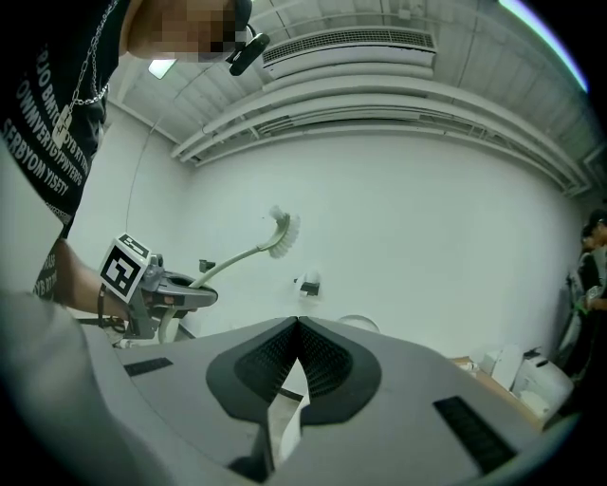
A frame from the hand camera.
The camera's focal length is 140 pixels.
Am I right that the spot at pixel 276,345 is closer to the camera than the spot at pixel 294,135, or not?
Yes
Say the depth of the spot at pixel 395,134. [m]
0.967 metres
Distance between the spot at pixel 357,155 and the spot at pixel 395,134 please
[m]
0.458 metres
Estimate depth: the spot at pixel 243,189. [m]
1.400 metres
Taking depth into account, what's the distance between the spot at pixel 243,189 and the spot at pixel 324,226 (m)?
0.977 metres
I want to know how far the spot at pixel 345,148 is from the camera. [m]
1.098 metres
